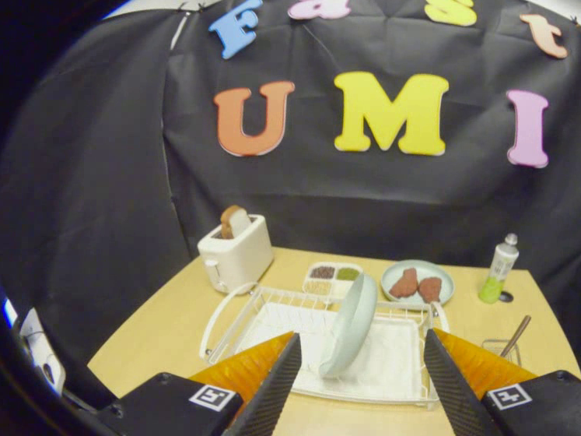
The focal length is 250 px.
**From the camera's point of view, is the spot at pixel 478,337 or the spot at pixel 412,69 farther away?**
the spot at pixel 412,69

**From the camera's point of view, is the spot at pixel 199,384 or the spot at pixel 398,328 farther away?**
the spot at pixel 398,328

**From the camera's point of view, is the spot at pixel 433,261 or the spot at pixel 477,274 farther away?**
the spot at pixel 433,261

